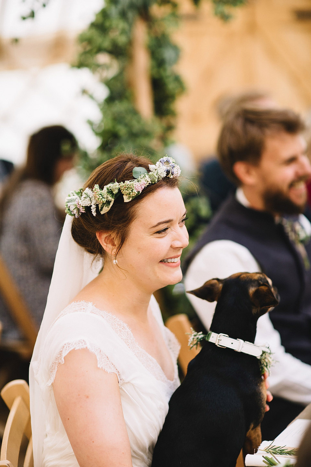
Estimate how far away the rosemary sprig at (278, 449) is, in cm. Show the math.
Endpoints: (264, 447), (296, 454)
Actual size ≈ 5.0 cm
Size in the image = √((296 - 264)² + (454 - 447)²) = 33 px
Focal length ≈ 1160 px
Depth = focal length × actual size / size in the image = 1160 × 5.0 / 33 = 175.8 cm
